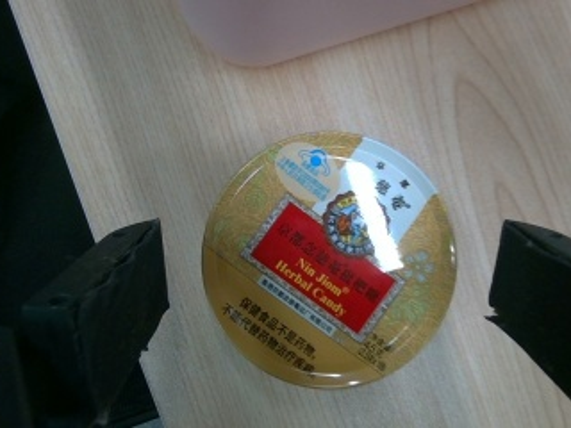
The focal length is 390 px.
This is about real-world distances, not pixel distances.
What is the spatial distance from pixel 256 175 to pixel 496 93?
0.090 metres

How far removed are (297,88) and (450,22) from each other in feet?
0.191

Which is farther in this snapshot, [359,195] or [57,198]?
[57,198]

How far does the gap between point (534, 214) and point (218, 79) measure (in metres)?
0.116

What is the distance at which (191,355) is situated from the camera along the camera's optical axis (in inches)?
4.90

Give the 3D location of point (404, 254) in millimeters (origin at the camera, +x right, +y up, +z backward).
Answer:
(32, -11, -105)

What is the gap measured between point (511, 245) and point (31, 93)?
0.205 m

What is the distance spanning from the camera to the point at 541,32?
0.133 metres

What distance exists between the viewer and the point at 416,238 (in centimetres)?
10.5

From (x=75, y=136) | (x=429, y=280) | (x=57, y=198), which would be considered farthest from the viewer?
(x=57, y=198)

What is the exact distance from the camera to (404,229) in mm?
105

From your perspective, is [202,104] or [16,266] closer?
[202,104]

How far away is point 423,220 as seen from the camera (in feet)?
0.346

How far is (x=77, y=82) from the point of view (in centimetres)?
12.6

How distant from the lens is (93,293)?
63 millimetres

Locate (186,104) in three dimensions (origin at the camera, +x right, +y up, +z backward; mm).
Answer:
(-32, 36, -127)

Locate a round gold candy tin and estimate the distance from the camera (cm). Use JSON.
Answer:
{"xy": [329, 261], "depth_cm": 10.5}

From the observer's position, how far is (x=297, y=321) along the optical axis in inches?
4.10
